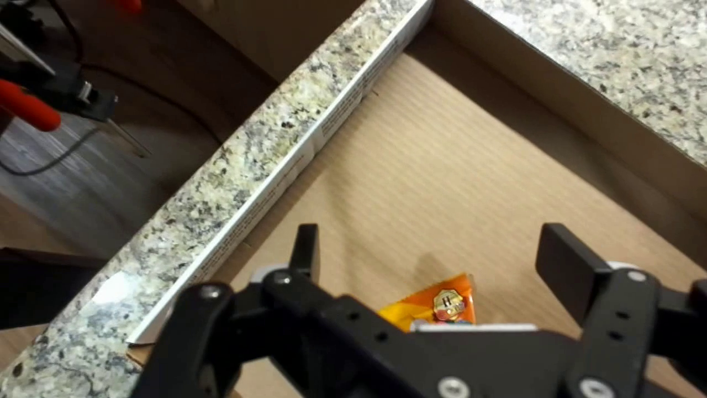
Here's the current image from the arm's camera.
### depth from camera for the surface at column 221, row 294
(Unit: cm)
10.6 centimeters

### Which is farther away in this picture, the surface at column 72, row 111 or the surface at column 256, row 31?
The surface at column 256, row 31

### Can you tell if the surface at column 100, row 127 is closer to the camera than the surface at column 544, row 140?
Nope

